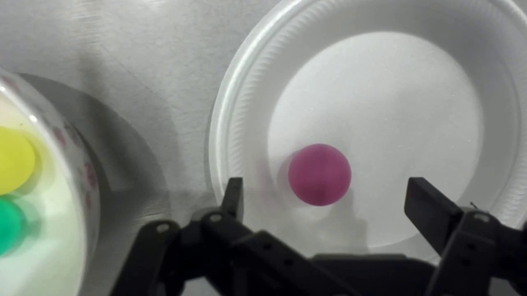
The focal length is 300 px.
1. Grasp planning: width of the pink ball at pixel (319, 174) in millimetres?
41 mm
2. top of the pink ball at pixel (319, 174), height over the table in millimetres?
29 mm
